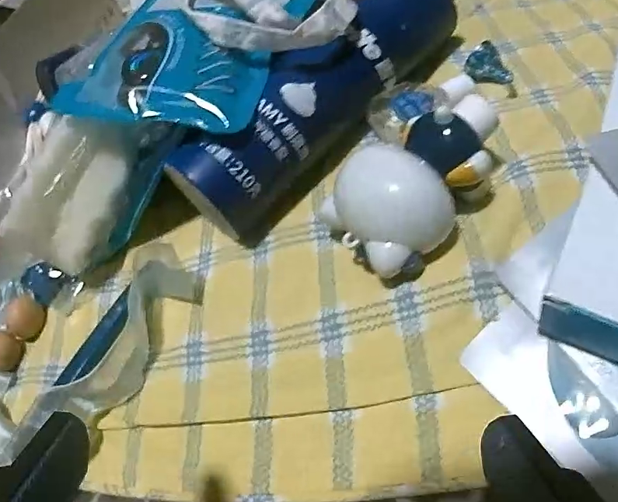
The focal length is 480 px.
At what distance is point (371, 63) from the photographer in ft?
0.684

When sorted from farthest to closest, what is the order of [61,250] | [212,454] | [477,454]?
[61,250], [212,454], [477,454]

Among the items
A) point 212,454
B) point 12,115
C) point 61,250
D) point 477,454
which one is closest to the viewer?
point 477,454

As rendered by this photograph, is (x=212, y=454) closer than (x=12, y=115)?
Yes

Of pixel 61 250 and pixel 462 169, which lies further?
pixel 61 250

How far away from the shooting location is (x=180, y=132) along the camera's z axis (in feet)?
0.653

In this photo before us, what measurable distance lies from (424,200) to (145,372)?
134 mm

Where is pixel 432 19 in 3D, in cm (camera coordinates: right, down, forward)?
(6.5, -12.0, 22.2)

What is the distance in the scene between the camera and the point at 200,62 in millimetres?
198

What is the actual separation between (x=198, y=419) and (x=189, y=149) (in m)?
0.109

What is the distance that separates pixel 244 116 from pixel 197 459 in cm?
13.7

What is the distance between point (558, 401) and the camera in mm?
132

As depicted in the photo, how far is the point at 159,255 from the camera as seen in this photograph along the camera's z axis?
0.761ft

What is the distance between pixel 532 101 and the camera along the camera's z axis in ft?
0.678

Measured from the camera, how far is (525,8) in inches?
9.82

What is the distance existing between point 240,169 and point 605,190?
138 mm

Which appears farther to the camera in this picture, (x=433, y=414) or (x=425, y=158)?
(x=425, y=158)

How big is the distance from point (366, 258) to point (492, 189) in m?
0.060

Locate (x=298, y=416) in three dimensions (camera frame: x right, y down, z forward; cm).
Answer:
(-0.4, 5.8, 16.2)

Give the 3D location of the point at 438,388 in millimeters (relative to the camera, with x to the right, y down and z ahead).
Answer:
(43, 45, 150)

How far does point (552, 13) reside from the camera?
23.9 cm

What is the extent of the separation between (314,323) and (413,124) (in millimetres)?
87

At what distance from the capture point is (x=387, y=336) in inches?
6.58
